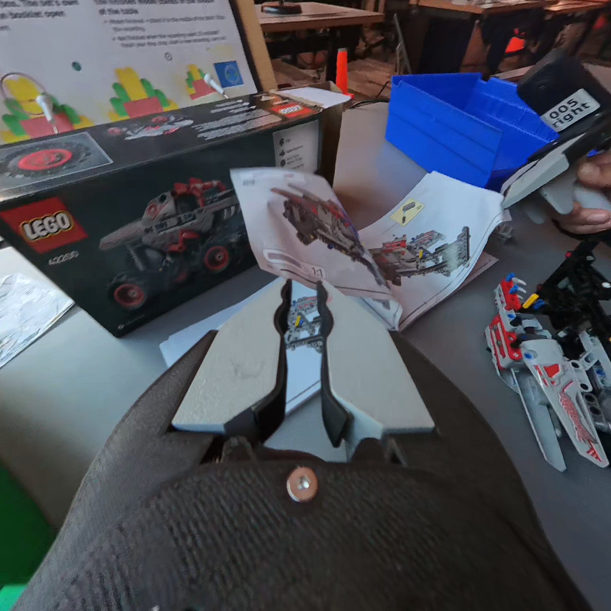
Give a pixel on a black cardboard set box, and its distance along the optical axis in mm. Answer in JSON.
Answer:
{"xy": [158, 198], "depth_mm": 195}

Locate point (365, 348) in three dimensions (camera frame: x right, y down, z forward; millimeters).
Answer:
(20, 15, 87)

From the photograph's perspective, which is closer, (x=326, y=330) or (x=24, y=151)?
(x=326, y=330)

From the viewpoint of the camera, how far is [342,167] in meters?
0.477

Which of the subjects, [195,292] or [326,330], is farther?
[195,292]

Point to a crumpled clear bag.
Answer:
(23,311)

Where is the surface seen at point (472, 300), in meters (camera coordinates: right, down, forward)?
(0.189, -0.006, 0.289)

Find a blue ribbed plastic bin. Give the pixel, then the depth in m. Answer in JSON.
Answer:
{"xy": [463, 129], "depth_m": 0.374}

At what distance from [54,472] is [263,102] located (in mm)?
359

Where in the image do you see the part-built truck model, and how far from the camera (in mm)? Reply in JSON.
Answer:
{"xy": [555, 350], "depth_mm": 195}

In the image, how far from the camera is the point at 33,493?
0.177 m

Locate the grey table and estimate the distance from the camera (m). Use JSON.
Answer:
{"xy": [66, 380], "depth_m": 0.225}

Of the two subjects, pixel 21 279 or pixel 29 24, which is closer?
pixel 29 24

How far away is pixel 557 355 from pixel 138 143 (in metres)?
0.355

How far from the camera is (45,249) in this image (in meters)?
0.169

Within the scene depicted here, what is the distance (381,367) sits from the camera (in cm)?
8.0

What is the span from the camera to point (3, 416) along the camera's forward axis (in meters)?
0.206

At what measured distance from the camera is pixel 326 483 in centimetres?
5.0

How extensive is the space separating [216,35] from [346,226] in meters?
0.285

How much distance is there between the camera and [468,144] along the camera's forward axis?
373 mm

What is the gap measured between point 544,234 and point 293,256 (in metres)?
0.406

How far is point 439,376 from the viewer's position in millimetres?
77

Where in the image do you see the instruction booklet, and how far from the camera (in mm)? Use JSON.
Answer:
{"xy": [433, 238], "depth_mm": 307}
